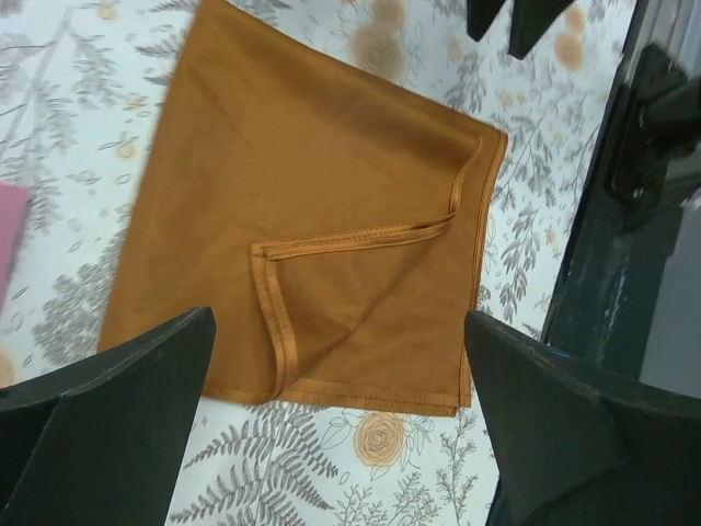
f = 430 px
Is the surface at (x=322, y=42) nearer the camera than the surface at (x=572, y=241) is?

Yes.

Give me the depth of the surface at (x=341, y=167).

~310mm.

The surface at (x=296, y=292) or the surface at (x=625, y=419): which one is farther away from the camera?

The surface at (x=296, y=292).

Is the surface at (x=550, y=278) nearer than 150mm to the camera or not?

No.

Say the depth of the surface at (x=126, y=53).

~265mm.

